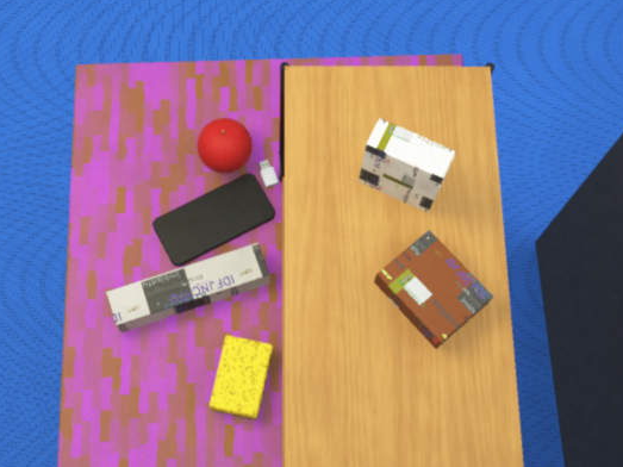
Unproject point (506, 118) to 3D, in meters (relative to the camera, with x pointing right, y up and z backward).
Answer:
(0.461, 0.271, -2.209)

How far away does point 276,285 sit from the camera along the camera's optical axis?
3.822 feet

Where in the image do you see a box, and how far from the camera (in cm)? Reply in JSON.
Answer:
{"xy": [404, 164], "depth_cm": 82.2}

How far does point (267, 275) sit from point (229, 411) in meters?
0.169

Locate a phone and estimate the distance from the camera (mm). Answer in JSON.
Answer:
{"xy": [213, 219], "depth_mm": 1182}

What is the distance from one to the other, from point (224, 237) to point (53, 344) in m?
0.956

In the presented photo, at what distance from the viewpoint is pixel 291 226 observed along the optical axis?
0.881 m

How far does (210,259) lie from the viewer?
1132 mm

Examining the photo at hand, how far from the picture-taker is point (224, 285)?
112.1 cm

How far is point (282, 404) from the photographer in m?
1.099

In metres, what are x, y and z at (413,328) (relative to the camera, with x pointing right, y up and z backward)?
(0.094, -0.087, -0.852)

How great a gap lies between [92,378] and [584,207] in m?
1.050

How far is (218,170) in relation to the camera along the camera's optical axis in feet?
3.874

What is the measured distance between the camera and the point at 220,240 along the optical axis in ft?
3.850

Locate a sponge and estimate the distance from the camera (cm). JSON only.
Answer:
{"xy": [241, 378], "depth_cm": 109.4}

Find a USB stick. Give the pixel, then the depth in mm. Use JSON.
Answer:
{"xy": [268, 174], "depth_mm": 1207}

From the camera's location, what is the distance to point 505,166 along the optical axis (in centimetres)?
216.7
